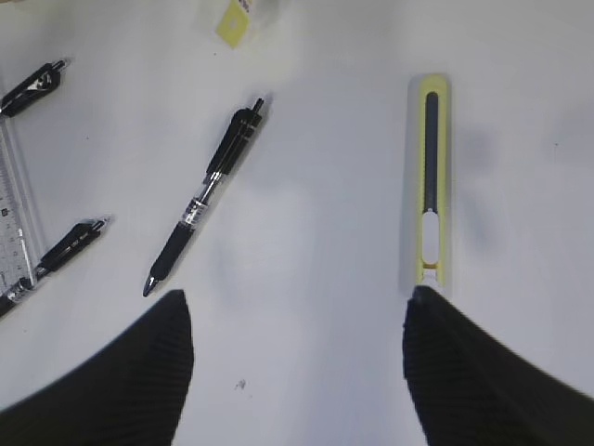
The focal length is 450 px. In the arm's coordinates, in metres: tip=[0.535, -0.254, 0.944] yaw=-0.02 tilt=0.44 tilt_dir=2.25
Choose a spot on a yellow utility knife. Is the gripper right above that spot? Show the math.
Yellow utility knife: at (433, 90)
Where the gripper would land: (363, 223)
Offset right in the picture ~ 0.037 m
Offset up in the picture ~ 0.075 m
Picture right, in the arm's axes = (cos(yaw), sin(yaw)) = (cos(-0.02), sin(-0.02)) = (1.000, -0.020)
Picture up, in the arm's axes = (-sin(yaw), cos(yaw)) = (0.020, 1.000)
Move = offset right * picture right + offset up * picture up = 0.037 * (1.000, -0.020) + 0.075 * (0.020, 1.000) = (0.038, 0.074) m
New position = tip + move = (0.535, -0.254) + (0.038, 0.074) = (0.573, -0.180) m
Distance to move = sqrt(0.038**2 + 0.074**2) = 0.083 m
Lined up (within 0.02 m)? 0.083 >= 0.02, so no
